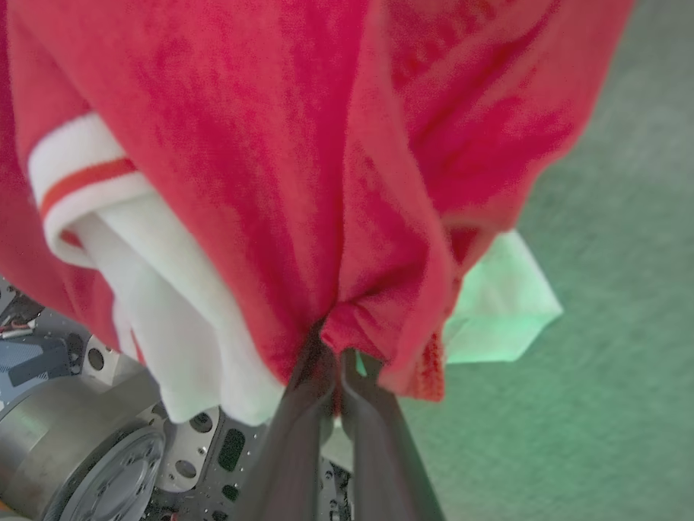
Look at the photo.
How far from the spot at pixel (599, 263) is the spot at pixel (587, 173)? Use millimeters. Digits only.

19

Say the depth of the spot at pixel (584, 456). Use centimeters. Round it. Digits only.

10

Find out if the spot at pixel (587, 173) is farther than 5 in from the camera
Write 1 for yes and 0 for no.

0

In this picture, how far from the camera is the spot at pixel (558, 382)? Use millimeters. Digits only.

94

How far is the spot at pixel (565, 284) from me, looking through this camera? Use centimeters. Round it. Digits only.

9

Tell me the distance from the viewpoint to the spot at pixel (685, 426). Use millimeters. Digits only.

88

